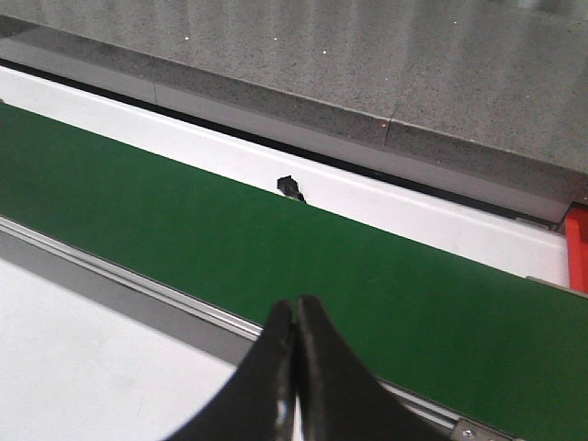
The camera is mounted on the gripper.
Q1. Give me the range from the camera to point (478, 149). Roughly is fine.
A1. Approximately 20 inches

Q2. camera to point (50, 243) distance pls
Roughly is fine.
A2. Approximately 16 inches

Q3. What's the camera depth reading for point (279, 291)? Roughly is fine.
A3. Approximately 14 inches

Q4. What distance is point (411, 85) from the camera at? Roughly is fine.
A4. Approximately 24 inches

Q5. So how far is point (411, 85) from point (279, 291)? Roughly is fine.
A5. Approximately 15 inches

